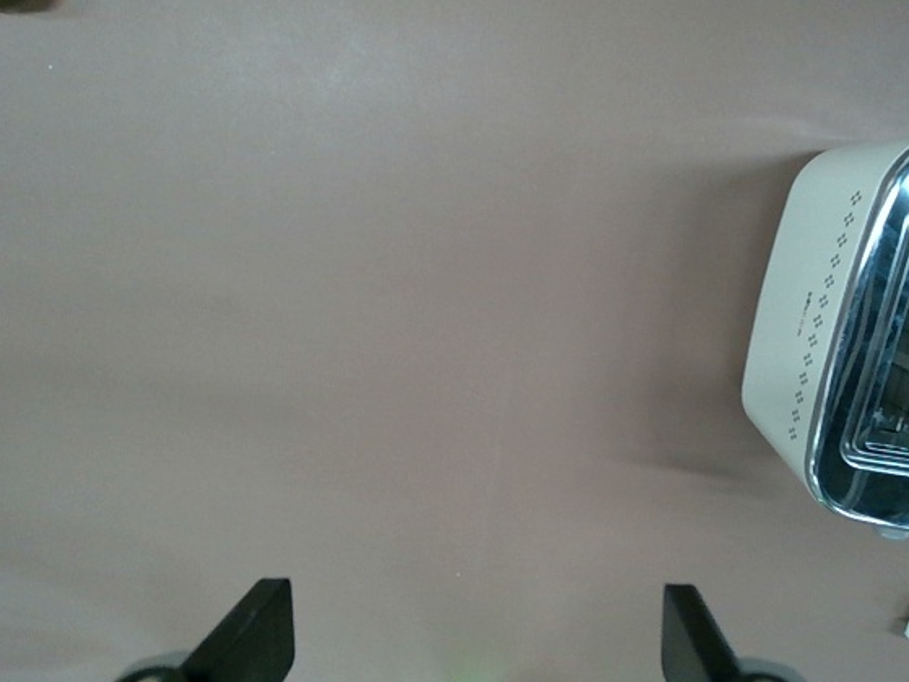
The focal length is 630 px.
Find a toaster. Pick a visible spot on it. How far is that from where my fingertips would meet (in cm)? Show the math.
Where the fingertips would meet: at (483, 596), depth ≈ 16.4 cm
Toaster: at (890, 388), depth ≈ 41.4 cm
Ahead = object depth - fingertip depth = 41.4 - 16.4 = 25.0 cm
Right of the fingertips ≈ 25.3 cm
Down from the fingertips ≈ -4.6 cm
Straight-line distance = √(ahead² + right² + down²) = √(25.0² + 25.3² + (-4.6)²) = 35.9 cm
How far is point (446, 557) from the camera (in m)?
0.64
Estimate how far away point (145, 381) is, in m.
0.61
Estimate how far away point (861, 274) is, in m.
0.37
